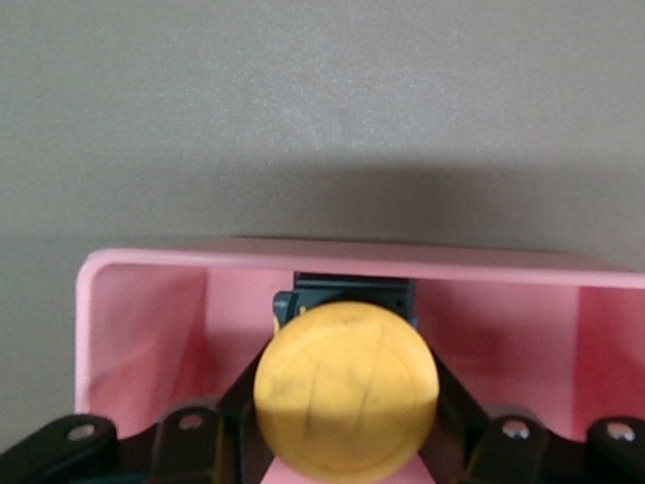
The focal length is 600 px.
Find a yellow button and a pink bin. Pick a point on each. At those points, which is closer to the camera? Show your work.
Yellow button: at (345, 384), depth ≈ 12.1 cm
Pink bin: at (574, 340), depth ≈ 20.2 cm
Compare the depths: 12.1 < 20.2
Closer: yellow button
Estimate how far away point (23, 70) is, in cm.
20.2
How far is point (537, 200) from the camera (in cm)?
20.4
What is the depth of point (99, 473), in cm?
10.3
